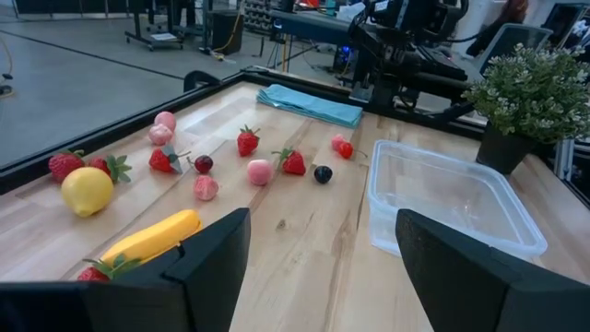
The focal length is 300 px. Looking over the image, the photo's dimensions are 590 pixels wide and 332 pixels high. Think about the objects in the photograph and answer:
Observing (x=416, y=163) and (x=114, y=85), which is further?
(x=114, y=85)

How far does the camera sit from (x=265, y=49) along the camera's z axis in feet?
13.68

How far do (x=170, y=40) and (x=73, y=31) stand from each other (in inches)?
49.07

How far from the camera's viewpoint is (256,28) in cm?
428.0

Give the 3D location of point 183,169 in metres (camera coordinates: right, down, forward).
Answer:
(-0.155, 0.000, 0.406)

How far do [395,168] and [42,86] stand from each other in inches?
116.79

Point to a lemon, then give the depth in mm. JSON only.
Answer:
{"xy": [88, 192], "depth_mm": 304}

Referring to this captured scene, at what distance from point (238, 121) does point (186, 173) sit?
198 mm

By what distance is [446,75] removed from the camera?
3.185 feet

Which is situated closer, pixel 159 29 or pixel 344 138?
pixel 344 138

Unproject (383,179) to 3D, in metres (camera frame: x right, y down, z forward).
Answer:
(0.131, 0.016, 0.457)

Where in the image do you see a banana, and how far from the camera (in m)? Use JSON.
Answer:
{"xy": [151, 237], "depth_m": 0.256}

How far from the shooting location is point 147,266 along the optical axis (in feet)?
0.21

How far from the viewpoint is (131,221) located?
0.31m

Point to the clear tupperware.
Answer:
[453,199]

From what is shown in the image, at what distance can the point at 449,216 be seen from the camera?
0.41 metres

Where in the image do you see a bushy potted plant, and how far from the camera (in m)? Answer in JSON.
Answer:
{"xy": [534, 92], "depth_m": 0.459}

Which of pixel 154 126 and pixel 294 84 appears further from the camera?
pixel 294 84

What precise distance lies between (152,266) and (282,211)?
0.992 feet

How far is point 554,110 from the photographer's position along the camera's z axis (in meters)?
0.45

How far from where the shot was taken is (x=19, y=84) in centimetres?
232.5
